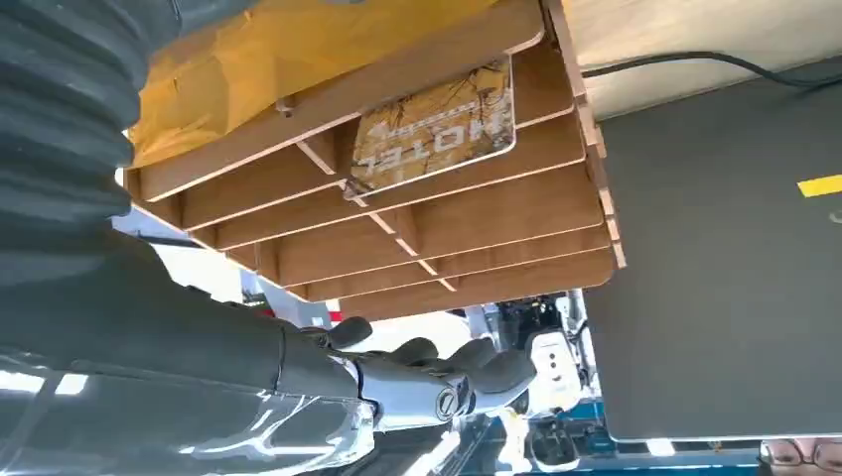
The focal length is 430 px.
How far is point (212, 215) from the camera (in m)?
0.221
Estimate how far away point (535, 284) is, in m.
0.258
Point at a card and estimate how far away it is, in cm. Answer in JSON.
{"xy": [438, 128], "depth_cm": 12.6}
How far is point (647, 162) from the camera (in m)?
0.315
